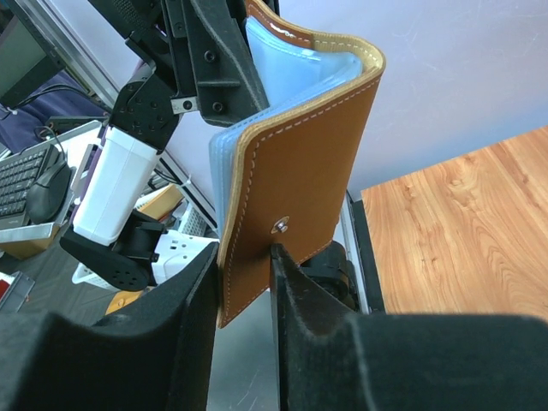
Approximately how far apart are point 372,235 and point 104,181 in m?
0.458

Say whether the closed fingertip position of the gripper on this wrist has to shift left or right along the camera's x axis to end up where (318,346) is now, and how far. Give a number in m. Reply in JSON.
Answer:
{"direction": "right", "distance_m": 0.016}

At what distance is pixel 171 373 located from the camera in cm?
6.7

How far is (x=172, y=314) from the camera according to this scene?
0.076 m

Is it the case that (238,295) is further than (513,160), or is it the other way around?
(513,160)

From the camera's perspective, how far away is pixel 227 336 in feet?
2.149

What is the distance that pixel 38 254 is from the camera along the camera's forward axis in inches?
142.90

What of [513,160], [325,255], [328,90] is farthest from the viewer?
[513,160]

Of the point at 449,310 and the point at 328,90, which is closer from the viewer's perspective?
the point at 328,90

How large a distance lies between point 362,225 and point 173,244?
0.368 metres

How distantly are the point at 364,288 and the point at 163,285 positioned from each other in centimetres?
54.4

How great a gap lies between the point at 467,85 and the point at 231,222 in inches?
26.28

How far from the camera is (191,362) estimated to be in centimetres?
8.5

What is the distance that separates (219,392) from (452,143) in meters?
0.613

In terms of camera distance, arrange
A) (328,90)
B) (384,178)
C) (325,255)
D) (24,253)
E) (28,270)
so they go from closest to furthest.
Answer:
(328,90) < (325,255) < (384,178) < (28,270) < (24,253)

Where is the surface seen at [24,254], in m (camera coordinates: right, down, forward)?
(-2.602, 0.514, 3.724)

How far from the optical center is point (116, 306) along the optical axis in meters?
0.835

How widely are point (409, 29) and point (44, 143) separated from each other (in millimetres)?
645

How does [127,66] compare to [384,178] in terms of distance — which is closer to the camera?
[127,66]

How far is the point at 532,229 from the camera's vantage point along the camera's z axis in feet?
1.739

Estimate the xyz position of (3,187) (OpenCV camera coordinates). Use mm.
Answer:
(-479, -33, 630)

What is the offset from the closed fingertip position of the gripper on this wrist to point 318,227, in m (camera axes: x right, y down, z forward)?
(0.030, -0.009, 0.012)

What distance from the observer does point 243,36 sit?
0.608 ft

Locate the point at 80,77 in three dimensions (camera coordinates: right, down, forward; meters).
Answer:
(-0.340, -0.224, 0.629)

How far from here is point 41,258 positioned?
354.5cm

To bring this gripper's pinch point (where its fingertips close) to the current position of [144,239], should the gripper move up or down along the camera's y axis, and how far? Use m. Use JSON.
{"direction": "down", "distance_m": 0.026}

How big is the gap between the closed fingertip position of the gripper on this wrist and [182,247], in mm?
357
